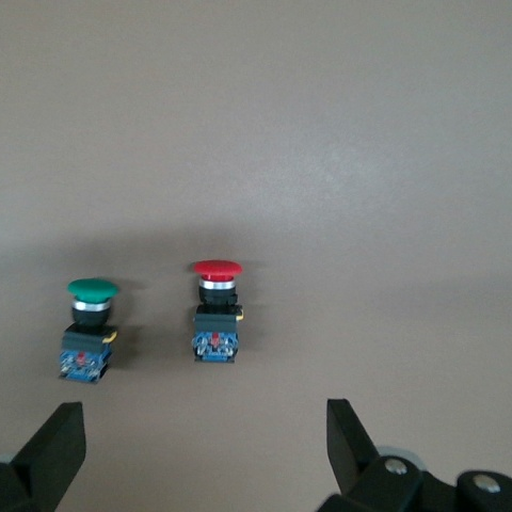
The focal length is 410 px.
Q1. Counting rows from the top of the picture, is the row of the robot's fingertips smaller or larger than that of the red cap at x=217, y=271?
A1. larger

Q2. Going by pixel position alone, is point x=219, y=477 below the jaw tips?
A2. yes

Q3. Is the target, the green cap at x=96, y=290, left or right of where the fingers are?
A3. left

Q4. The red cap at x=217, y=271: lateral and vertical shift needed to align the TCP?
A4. right by 0.0 centimeters, up by 3.1 centimeters

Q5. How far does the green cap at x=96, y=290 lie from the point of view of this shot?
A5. approx. 32.6 centimeters

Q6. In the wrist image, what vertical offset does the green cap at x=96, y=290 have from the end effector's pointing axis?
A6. up by 1.5 centimeters

